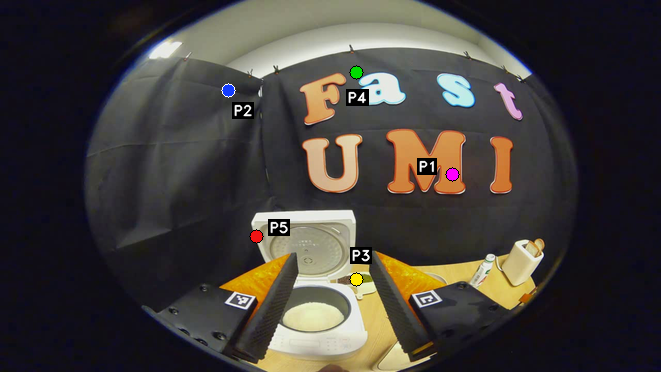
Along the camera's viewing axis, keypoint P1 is 0.549 meters out.
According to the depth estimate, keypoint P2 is 0.679 meters from the camera.
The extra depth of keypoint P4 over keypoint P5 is 0.312 meters.
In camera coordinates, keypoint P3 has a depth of 0.602 meters.
